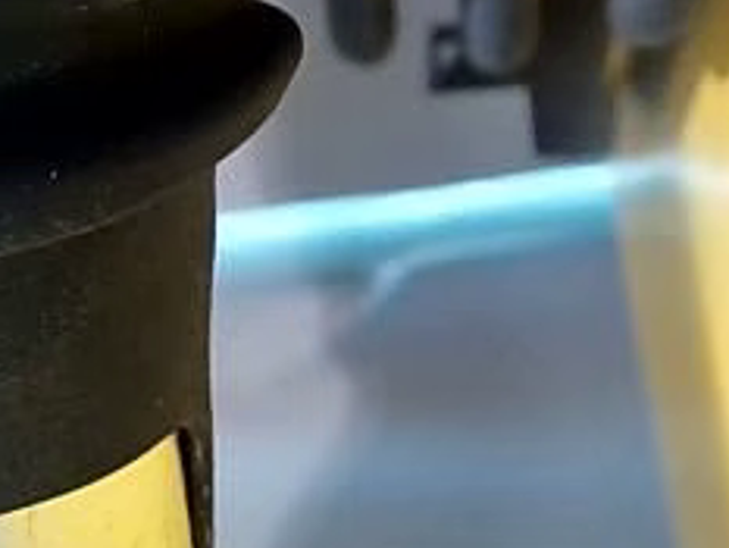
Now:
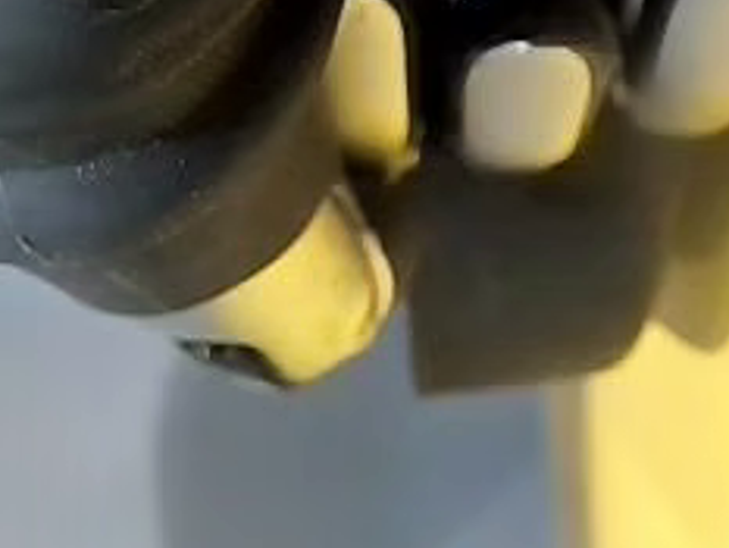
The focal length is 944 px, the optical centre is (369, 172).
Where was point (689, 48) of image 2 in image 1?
moved
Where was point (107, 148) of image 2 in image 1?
on the gripper
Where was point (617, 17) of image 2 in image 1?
moved
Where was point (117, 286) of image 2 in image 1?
on the gripper
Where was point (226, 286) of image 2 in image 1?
on the gripper
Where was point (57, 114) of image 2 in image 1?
on the gripper
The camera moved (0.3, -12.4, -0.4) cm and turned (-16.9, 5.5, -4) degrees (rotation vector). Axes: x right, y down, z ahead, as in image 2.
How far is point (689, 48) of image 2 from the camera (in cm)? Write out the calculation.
Same point in image 1: it moved, so can't triangulate
Estimated depth: about 11.1 cm
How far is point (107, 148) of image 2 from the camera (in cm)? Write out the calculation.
Same point in image 1: it moves with the camera, so can't triangulate
Estimated depth: about 7.7 cm
